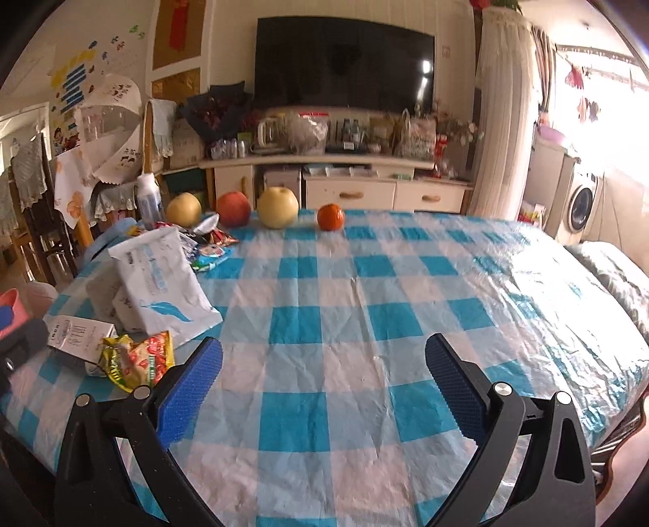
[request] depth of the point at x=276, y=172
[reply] approximately 4.4 feet
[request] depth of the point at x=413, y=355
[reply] approximately 0.8 feet
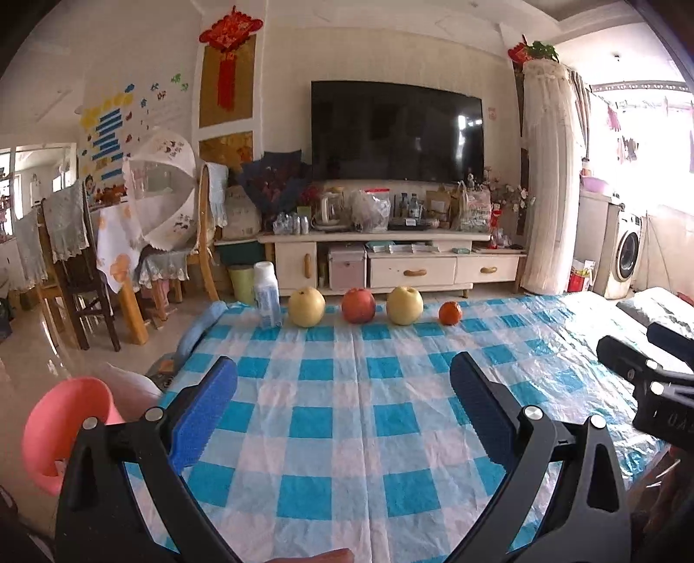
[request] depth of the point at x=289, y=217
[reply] approximately 4.8 feet
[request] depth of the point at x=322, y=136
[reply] approximately 5.0 feet
